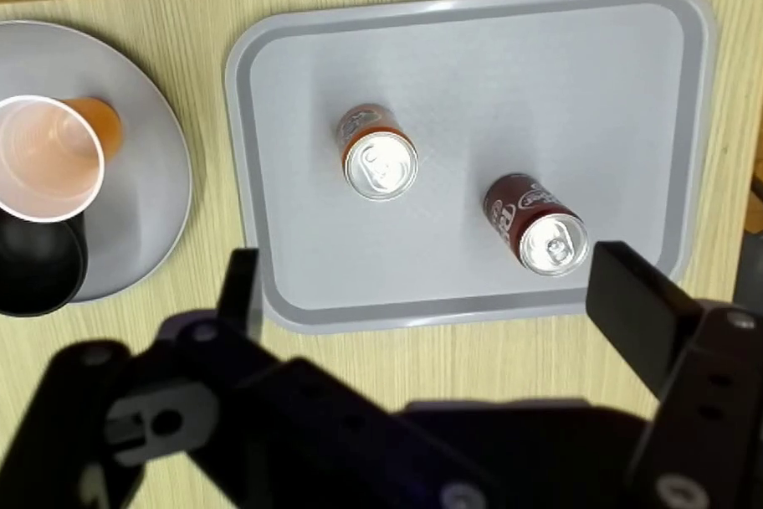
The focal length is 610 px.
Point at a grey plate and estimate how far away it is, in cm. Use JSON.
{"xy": [13, 58], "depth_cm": 52.8}
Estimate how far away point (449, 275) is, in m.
0.597
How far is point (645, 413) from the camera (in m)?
0.651
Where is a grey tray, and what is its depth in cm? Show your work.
Location: (545, 83)
Opposite edges: (238, 181), (706, 137)
Apparent size = √((706 − 238)² + (181 − 137)²) = 470 px
True size ≈ 41.6 cm
Depth = focal length × true size / apparent size = 610 × 41.6 / 470 = 54.0 cm
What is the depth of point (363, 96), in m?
0.541
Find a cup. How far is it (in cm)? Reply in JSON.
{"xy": [47, 141], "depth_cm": 51.3}
